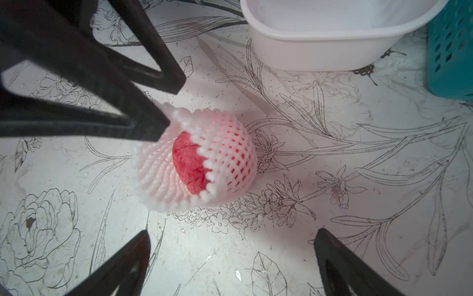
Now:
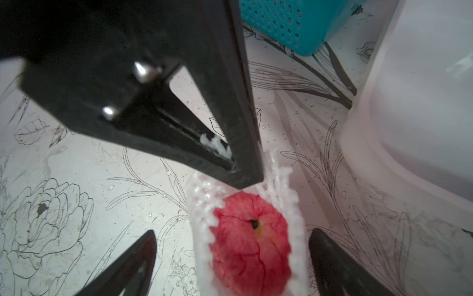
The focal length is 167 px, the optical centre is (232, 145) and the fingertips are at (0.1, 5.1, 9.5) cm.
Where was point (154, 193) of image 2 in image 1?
[125, 160]
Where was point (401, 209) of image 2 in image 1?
[312, 79]
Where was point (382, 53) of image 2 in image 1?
out of view
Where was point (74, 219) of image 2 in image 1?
[63, 215]
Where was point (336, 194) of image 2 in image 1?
[265, 91]
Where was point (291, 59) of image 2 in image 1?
[201, 6]
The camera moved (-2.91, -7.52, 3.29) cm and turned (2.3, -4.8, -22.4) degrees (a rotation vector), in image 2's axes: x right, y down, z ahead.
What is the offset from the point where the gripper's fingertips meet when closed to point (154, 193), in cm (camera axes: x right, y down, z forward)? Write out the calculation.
Same point in image 1: (125, 160)
Lens distortion: small
Without the rotation = (125, 160) rotated by (-2.3, 4.8, 22.4) degrees = (144, 128)
Parallax in y = 128 - 193 = -65 px
Pixels from centre = 128 - 145 = -17 px
Depth = (focal length * move down - pixels from centre * move ahead) / parallax = (167 * (-7.52) - (-17) * 3.29) / (-65) = (-1255.84 - (-55.93)) / (-65) = -1199.91 / (-65) = 18.5 cm
Right of the camera ~ -8.6 cm
Down from the camera ~ 5.0 cm
From the fingertips = (right, down, depth) - fingertips = (-8.6, 5.0, 18.5) - (0.1, 5.1, 9.5) = (-8.7, -0.1, 9.0) cm
Would the fingertips close on that exact spot? no
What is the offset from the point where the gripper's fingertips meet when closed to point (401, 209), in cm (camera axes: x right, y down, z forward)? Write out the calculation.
Same point in image 1: (312, 79)
Lens distortion: small, but non-square pixels can throw off triangulation
Depth by eye ~ 15.4 cm
Right of the camera ~ 15.7 cm
Down from the camera ~ 5.5 cm
From the fingertips = (right, down, depth) - fingertips = (15.7, 5.5, 15.4) - (0.1, 5.1, 9.5) = (15.6, 0.4, 5.9) cm
Would the fingertips close on that exact spot? no
